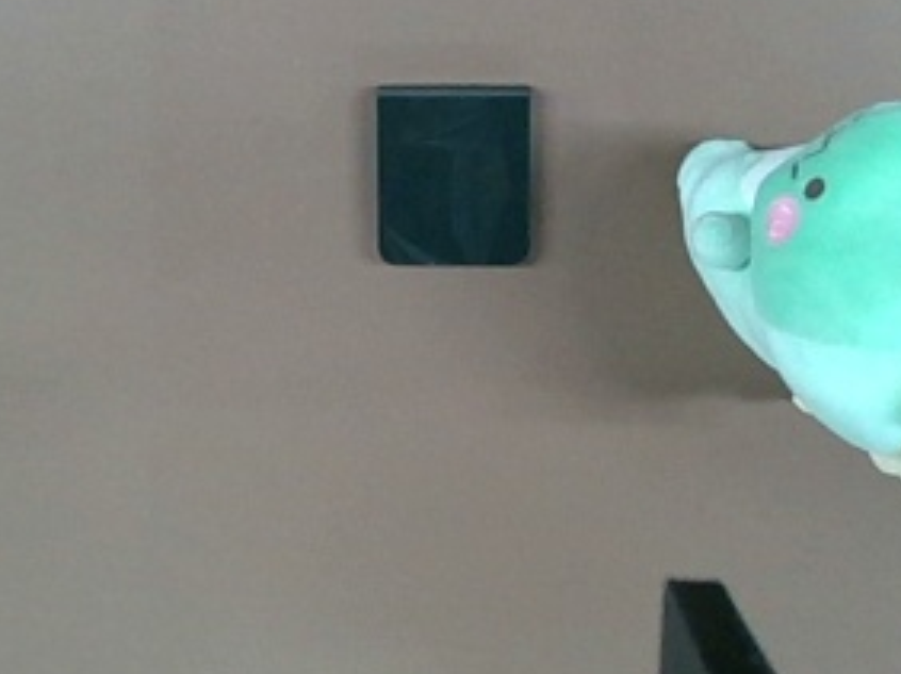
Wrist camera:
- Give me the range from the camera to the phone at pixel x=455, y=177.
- around 58.0 cm
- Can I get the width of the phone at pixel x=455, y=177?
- around 7.5 cm
